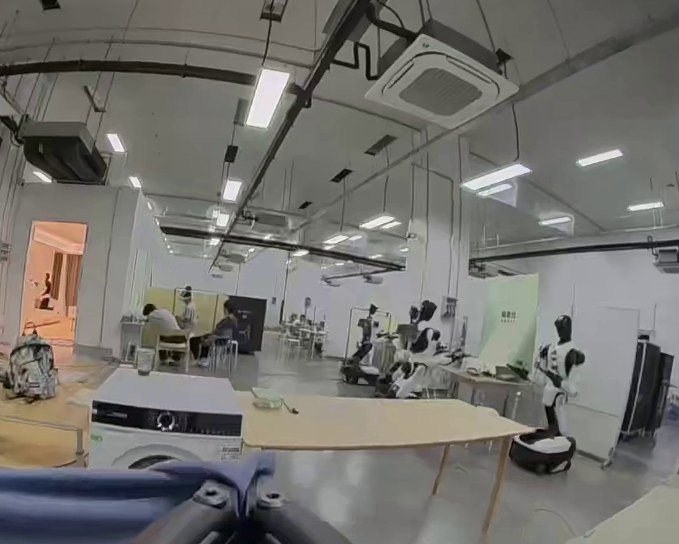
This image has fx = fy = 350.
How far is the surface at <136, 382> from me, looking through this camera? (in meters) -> Somewhere near 1.309 m.
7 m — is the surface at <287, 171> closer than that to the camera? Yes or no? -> no
